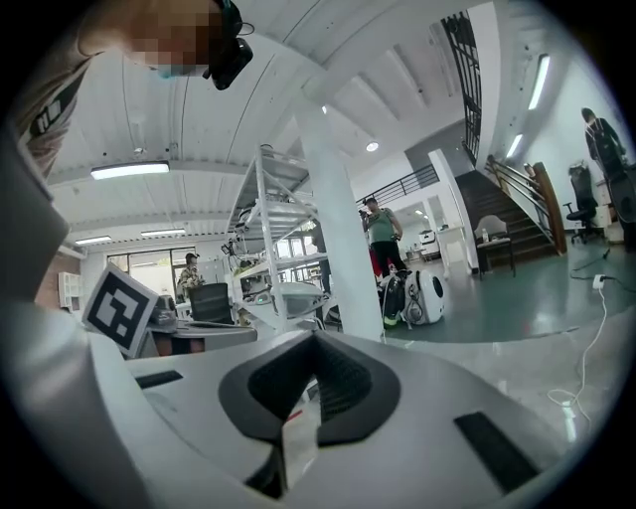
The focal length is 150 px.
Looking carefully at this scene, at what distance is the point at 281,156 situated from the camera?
1.076m

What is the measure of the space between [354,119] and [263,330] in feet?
19.881

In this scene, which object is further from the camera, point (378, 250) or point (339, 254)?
point (378, 250)

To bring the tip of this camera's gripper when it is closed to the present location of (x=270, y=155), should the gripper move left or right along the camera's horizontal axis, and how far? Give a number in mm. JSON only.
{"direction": "left", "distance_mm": 353}

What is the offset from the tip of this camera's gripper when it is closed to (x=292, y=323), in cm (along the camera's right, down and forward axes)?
(-14.4, 37.6, 76.3)

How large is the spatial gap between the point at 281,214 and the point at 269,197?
1.837 feet

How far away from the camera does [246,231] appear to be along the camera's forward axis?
1133mm

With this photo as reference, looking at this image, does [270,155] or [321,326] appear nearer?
[321,326]

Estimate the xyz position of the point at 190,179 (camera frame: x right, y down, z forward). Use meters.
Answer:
(-2.114, -1.246, 1.902)

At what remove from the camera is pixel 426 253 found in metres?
3.792

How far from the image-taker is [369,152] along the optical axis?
534.4 cm

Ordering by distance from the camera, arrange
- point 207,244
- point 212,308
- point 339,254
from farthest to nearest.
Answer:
point 207,244 > point 212,308 > point 339,254

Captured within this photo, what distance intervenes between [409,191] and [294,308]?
573.9 centimetres

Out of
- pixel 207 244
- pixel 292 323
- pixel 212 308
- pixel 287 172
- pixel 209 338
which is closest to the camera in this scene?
pixel 209 338

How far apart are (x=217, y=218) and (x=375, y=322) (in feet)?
12.660

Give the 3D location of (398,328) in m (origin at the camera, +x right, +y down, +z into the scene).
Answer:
(0.614, 0.559, 0.976)

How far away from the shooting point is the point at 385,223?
2.121 meters

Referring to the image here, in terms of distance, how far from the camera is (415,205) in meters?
4.656

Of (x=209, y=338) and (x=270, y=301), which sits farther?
(x=270, y=301)

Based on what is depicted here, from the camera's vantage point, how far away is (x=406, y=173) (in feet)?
15.167

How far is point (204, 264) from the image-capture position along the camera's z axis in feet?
12.829

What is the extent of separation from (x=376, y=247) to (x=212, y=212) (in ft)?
12.000

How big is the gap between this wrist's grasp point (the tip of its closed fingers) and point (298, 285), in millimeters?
957

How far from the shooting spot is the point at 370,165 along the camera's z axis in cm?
544.0

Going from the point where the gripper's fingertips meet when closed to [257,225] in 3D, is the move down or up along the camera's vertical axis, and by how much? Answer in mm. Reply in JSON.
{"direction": "up", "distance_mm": 300}

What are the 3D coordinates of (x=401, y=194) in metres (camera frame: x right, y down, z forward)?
(3.117, -2.198, 4.869)

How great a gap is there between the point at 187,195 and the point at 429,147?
7.204m
